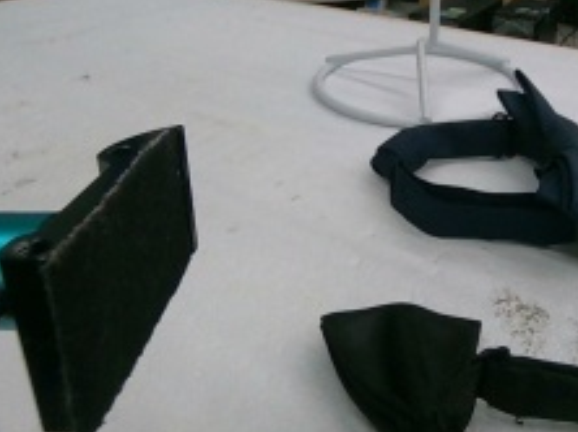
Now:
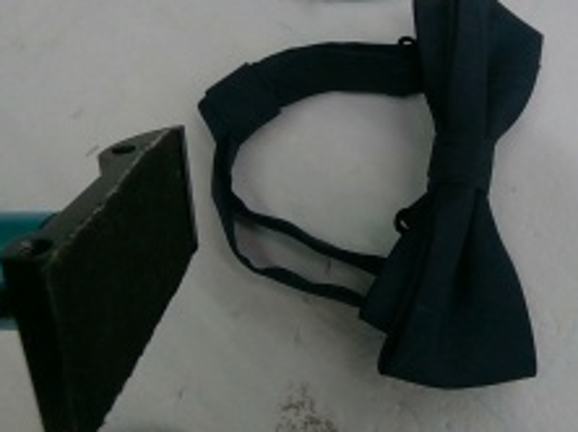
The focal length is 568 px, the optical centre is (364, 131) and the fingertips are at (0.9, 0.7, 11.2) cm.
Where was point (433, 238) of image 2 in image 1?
[570, 170]
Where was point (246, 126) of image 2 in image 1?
[412, 161]
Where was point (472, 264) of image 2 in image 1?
out of view
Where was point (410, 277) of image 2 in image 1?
[562, 190]
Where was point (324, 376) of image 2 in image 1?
[518, 283]
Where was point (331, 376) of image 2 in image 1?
[524, 282]
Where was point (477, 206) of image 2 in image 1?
out of view
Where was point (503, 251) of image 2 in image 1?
out of view
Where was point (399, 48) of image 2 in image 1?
[495, 119]
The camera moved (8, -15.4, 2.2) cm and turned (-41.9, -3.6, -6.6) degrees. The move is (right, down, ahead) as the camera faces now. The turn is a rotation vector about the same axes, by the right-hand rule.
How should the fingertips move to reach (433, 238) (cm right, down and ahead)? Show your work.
Match in image 1: (570, 170)
Lens distortion: small
Without the rotation = (570, 170) rotated by (41.9, 3.6, 6.6) degrees = (692, -280)
Parallax in y = -280 - 238 = -518 px
Pixels from centre = -280 - 131 = -411 px
Depth = (focal length * move down - pixels from centre * move ahead) / parallax = (568 * (-15.4) - (-411) * 2.2) / (-518) = (-8747.2 - (-904.2)) / (-518) = -7843 / (-518) = 15.1 cm
Right of the camera = (x - centre x) * depth / focal length = (433 - 364) * 15.1 / 568 = 1.8 cm
Down from the camera = (y - centre y) * depth / focal length = (238 - 131) * 15.1 / 568 = 2.8 cm
Offset = (right, down, depth) - fingertips = (1.8, 2.8, 15.1) - (0.9, 0.7, 11.2) = (0.9, 2.1, 3.9) cm
Would the fingertips close on that exact spot? no
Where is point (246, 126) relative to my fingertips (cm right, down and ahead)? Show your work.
Match in image 1: (412, 161)
Lens distortion: small
Without the rotation = (412, 161) rotated by (41.9, 3.6, 6.6) degrees = (493, -317)
Parallax in y = -317 - 126 = -443 px
Pixels from centre = -317 - 131 = -448 px
Depth = (focal length * move down - pixels from centre * move ahead) / parallax = (568 * (-15.4) - (-448) * 2.2) / (-443) = (-8747.2 - (-985.6)) / (-443) = -7761.6 / (-443) = 17.5 cm
Right of the camera = (x - centre x) * depth / focal length = (246 - 364) * 17.5 / 568 = -3.6 cm
Down from the camera = (y - centre y) * depth / focal length = (126 - 131) * 17.5 / 568 = -0.2 cm
Offset = (right, down, depth) - fingertips = (-3.6, -0.2, 17.5) - (0.9, 0.7, 11.2) = (-4.5, -0.9, 6.3) cm
Would the fingertips close on that exact spot? no
